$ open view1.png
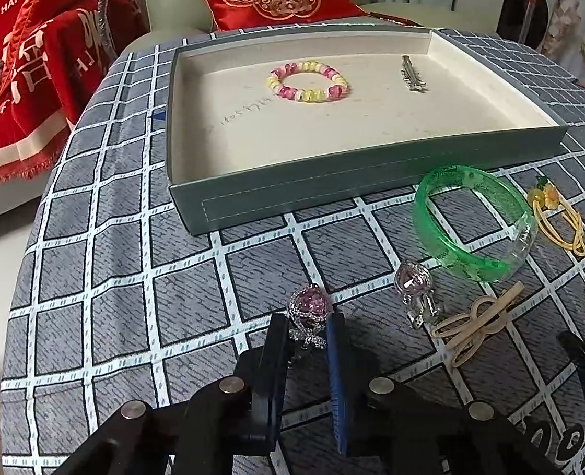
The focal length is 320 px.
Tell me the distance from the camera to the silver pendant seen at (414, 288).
0.134 m
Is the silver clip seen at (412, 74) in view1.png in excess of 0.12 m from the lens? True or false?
True
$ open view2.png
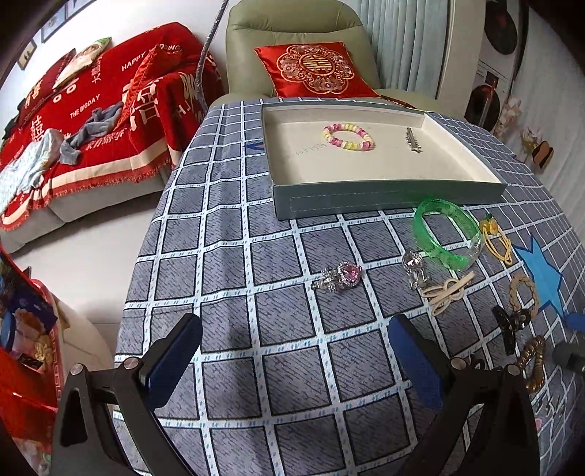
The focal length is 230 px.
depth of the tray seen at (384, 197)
0.176 m
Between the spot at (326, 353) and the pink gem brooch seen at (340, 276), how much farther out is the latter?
0.025 m
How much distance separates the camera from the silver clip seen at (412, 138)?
0.272 m
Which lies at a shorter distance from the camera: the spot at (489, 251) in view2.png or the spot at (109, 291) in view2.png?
The spot at (489, 251) in view2.png
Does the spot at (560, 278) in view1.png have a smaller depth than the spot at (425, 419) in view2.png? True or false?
False
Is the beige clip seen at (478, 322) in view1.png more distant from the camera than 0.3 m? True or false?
False
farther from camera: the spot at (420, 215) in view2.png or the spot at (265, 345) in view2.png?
The spot at (420, 215) in view2.png
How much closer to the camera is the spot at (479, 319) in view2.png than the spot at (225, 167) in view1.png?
0.064 m
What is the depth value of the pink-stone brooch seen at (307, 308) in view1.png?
0.131 m
